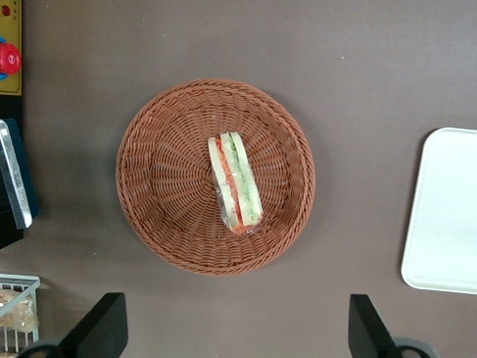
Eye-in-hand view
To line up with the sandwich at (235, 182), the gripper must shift left.
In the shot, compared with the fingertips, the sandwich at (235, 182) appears higher.
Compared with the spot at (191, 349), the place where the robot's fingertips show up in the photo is higher.
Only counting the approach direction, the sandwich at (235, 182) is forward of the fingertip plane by 34.7 cm.
